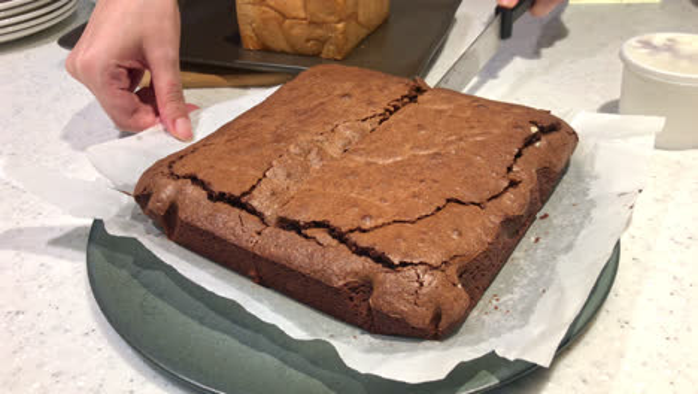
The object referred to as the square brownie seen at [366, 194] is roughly 24.5 centimeters long.
